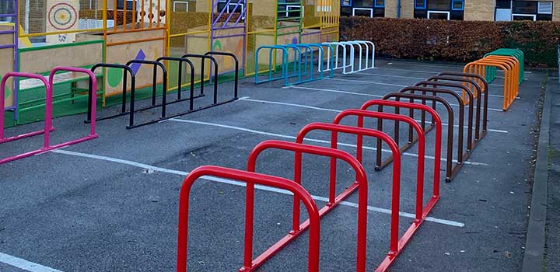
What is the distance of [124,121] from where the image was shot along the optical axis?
1003cm

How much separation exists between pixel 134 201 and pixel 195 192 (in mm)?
580

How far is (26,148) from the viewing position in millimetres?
8109

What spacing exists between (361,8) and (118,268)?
73.3ft

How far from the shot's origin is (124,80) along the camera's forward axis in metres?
9.94

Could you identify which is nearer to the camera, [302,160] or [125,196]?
[125,196]

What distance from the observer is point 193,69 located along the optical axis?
1065cm

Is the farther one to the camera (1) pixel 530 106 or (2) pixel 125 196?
(1) pixel 530 106

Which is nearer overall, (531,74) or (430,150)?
(430,150)

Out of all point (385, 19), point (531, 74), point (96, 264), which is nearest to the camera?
point (96, 264)

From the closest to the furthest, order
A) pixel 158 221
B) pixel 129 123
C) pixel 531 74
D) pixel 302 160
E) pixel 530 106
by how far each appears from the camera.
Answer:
1. pixel 158 221
2. pixel 302 160
3. pixel 129 123
4. pixel 530 106
5. pixel 531 74

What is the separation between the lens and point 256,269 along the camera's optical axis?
4.74m

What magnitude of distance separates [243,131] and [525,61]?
13986 millimetres

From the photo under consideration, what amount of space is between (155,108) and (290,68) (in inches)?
304

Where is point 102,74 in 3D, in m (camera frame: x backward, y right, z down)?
(-11.05, -2.78, -0.97)

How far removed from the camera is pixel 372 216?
19.7ft

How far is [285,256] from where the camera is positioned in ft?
16.5

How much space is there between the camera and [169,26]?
1278 centimetres

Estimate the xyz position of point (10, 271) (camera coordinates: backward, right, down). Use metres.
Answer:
(-4.62, -1.76, 0.89)

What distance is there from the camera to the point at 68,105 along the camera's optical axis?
11164 mm

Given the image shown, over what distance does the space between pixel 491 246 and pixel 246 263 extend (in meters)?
1.93

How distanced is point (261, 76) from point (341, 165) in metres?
8.80

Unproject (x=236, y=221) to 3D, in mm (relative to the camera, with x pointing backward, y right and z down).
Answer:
(-5730, -357, 698)
